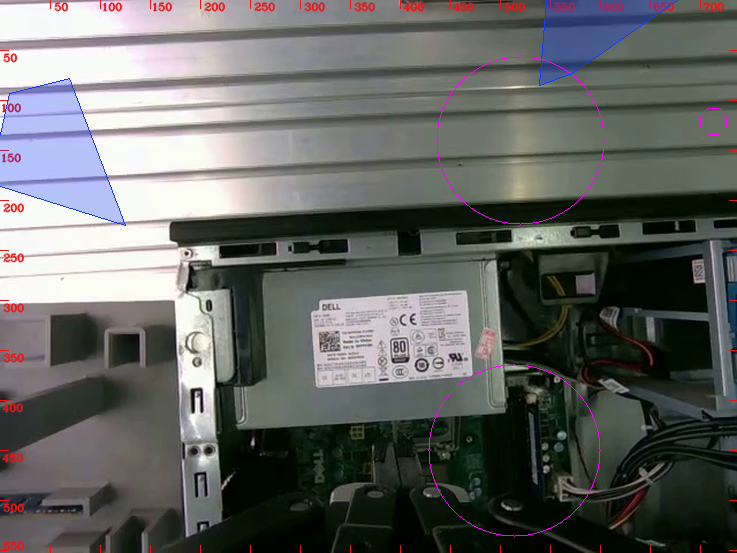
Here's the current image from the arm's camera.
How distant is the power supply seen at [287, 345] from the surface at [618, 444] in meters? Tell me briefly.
Roughly 0.310 metres.
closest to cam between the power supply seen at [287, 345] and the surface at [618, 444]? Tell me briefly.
That's the power supply seen at [287, 345].
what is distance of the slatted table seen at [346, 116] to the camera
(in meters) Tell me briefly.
It's 0.387 metres away.
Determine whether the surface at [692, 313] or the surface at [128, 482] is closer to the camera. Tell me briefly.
The nearer one is the surface at [692, 313].
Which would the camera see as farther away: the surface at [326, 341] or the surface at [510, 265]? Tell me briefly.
The surface at [510, 265] lies farther out.
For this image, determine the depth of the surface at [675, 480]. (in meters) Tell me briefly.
Somewhere near 0.377 metres.
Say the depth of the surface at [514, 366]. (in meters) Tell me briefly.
Around 0.371 metres.
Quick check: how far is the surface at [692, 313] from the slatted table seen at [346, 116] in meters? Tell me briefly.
approx 0.289 metres
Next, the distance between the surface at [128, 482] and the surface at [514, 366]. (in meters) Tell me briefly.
They're about 0.328 metres apart.
